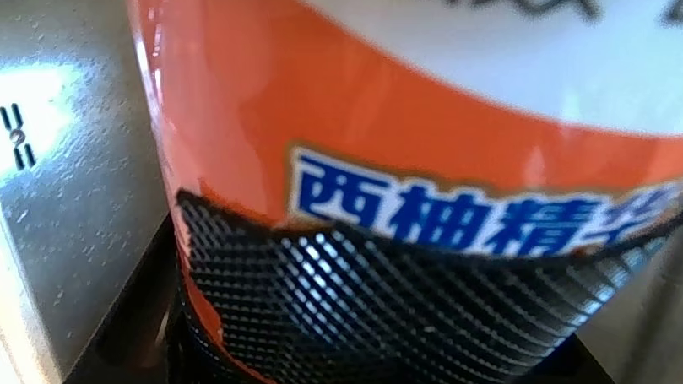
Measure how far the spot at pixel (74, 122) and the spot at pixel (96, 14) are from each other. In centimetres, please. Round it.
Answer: ~8 cm
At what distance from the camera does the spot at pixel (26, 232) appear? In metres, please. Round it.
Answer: 0.40 m.
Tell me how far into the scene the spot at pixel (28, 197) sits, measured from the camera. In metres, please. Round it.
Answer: Maybe 0.39 m.
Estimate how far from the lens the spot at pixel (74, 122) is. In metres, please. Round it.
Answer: 0.40 m, roughly.
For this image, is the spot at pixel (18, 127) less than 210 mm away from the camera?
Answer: Nope
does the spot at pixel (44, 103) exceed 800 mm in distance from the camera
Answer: Nope
